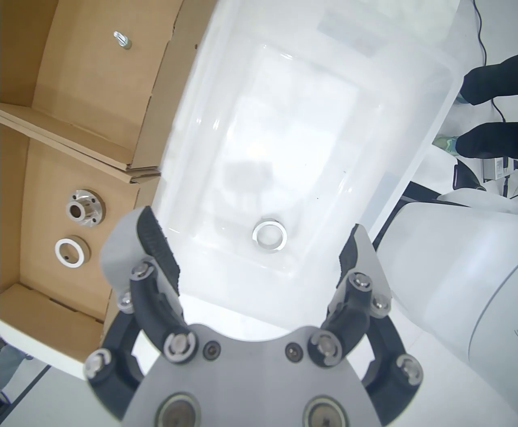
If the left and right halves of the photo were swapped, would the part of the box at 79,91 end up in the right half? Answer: yes
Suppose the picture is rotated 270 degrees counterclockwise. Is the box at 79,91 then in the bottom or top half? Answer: top
